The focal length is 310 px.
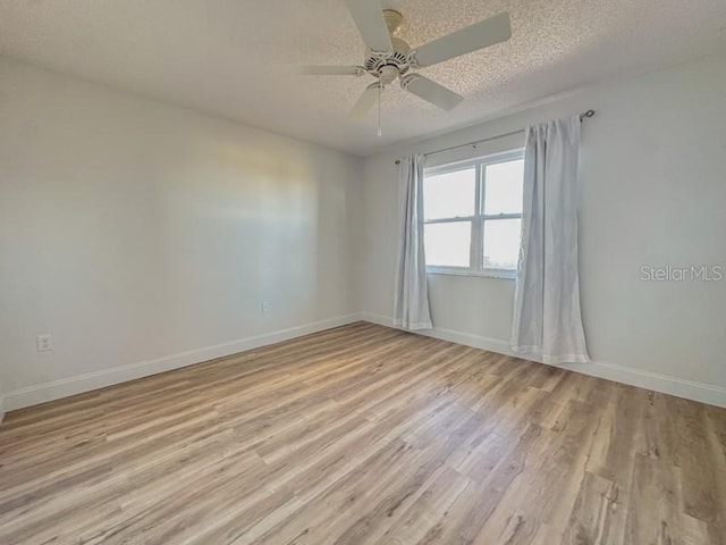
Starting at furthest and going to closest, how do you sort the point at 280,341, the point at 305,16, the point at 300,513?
1. the point at 280,341
2. the point at 305,16
3. the point at 300,513

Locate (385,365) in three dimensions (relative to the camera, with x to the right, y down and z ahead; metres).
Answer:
(0.21, 0.90, 3.02)

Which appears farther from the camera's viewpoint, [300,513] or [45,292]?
[45,292]

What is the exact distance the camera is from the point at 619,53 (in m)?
2.13

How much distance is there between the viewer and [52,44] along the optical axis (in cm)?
198

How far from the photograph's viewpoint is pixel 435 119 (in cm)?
324

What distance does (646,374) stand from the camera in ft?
8.24

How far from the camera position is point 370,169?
4.56m

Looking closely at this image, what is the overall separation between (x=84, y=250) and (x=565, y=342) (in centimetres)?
413

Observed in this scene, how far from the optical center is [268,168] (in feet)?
11.7

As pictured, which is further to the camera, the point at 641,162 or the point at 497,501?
the point at 641,162

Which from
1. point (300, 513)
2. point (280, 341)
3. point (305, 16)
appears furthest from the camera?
point (280, 341)

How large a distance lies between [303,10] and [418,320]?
3.16 meters

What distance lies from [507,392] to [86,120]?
155 inches

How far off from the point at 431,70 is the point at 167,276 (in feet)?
9.35

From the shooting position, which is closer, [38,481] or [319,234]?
[38,481]

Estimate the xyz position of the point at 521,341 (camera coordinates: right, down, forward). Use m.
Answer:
(1.56, 0.68, 3.06)

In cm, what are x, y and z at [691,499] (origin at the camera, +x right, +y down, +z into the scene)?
(151, 104, 143)

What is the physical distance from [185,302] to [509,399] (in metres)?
2.98

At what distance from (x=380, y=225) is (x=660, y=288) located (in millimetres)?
3009

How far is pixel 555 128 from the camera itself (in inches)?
110

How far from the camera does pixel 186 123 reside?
2928 millimetres

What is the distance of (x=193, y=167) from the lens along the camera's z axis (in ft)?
9.82
